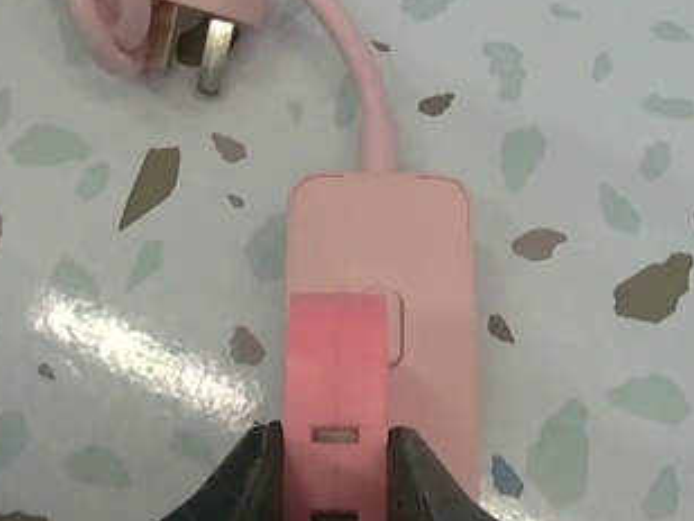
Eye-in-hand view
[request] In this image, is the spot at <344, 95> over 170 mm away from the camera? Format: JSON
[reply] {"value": true}
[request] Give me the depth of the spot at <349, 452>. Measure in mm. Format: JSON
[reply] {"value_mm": 136}
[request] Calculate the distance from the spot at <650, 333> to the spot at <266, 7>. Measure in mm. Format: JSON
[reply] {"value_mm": 139}
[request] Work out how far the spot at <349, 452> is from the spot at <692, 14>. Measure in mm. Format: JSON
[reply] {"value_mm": 183}
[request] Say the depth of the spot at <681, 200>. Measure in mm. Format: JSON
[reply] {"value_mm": 238}
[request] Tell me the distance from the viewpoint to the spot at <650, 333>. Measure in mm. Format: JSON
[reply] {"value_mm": 226}
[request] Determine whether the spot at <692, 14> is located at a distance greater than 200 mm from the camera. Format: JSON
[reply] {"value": true}
